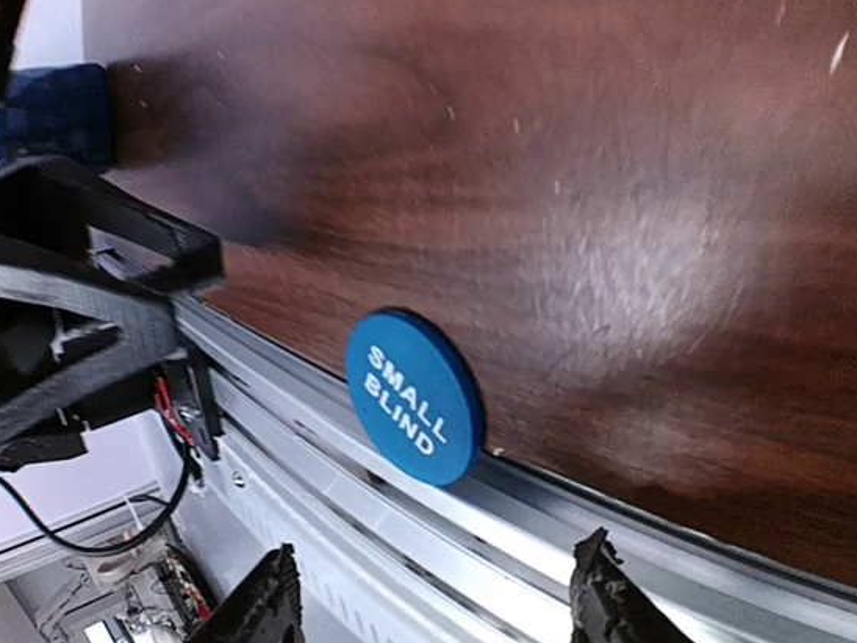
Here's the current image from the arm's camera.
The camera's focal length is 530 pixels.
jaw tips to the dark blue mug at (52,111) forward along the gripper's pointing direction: 9 inches.
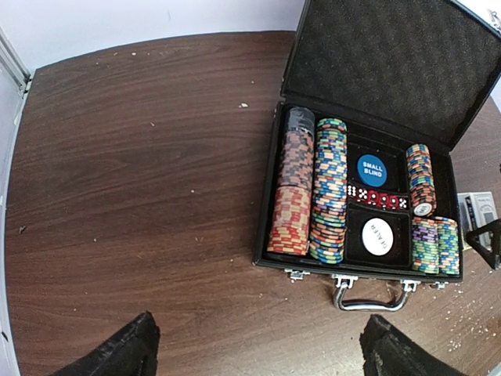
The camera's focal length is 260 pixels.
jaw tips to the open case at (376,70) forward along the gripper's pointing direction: 10 inches.
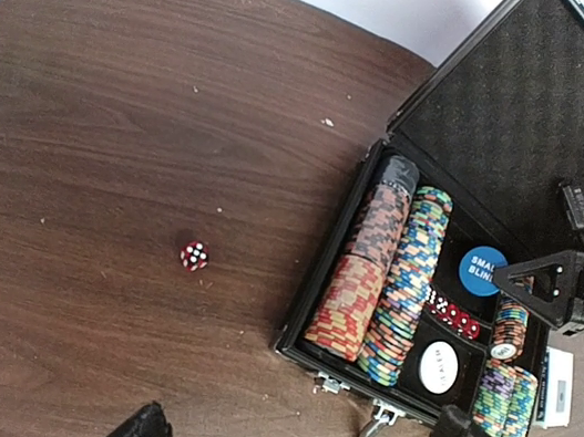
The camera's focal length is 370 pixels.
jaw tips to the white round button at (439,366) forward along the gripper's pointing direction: 7 inches.
